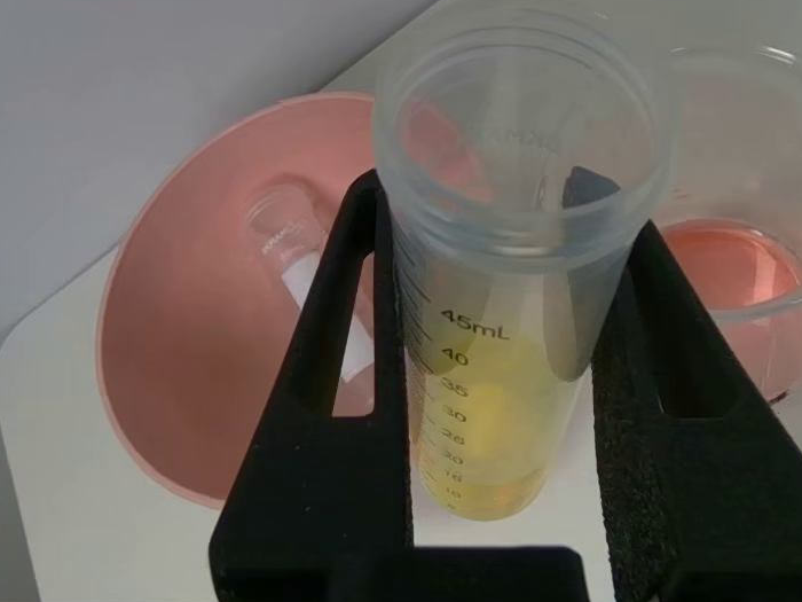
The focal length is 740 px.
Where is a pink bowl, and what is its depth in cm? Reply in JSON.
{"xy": [179, 349], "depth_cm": 28.9}
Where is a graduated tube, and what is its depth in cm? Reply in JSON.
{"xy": [487, 383], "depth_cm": 10.9}
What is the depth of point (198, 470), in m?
0.243
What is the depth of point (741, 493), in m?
0.069
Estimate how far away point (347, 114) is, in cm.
28.1
